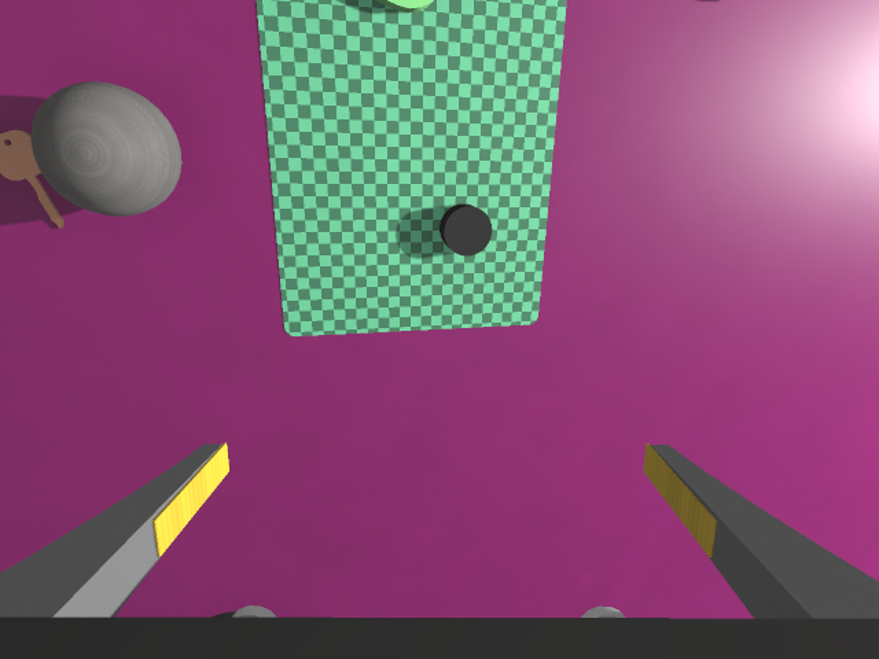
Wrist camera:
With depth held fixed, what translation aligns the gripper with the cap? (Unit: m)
Right by 0.020 m; up by 0.043 m.

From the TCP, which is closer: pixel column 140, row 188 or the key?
Pixel column 140, row 188.

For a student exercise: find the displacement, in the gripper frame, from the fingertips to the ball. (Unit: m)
Left by 0.174 m; up by 0.089 m; forward by 0.170 m.

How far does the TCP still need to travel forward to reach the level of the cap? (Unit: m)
0.273 m.

